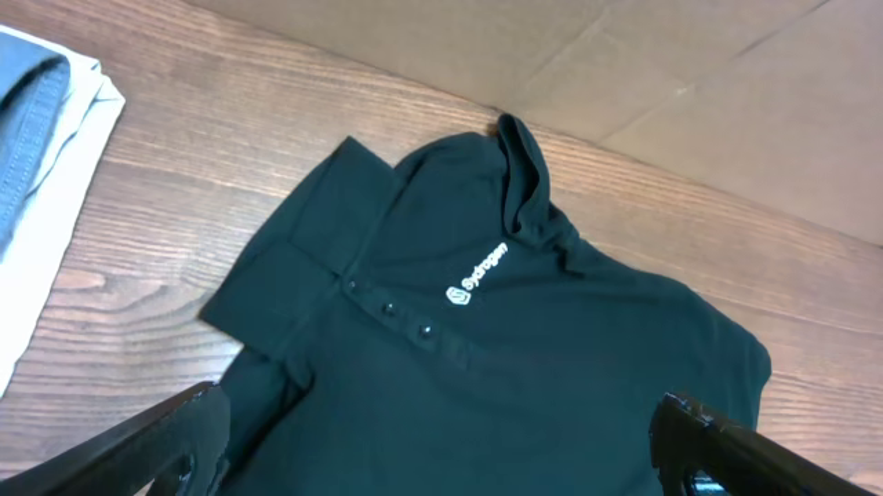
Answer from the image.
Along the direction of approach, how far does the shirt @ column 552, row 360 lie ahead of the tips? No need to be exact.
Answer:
29 centimetres
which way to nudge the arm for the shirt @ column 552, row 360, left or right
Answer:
Right
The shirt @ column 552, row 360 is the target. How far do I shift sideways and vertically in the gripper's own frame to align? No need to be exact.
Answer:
Right: 11 centimetres, then down: 23 centimetres
